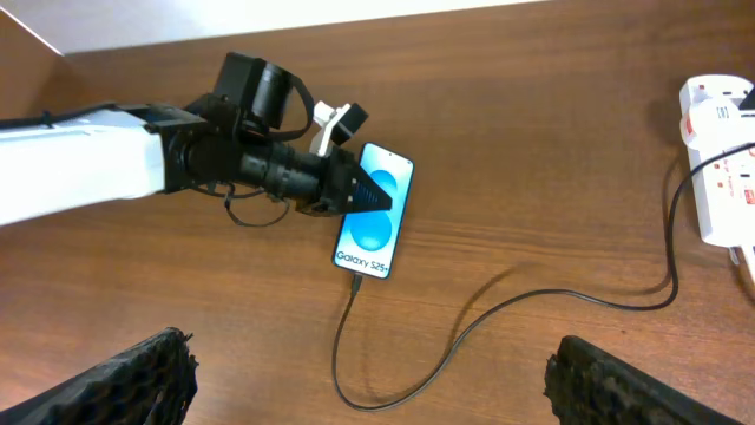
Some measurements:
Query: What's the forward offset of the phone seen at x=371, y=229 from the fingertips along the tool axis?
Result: 33.7 cm
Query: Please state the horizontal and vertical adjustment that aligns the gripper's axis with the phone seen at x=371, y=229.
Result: 0.6 cm left, 14.0 cm down
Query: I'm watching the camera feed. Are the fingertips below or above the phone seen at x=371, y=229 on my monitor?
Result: below
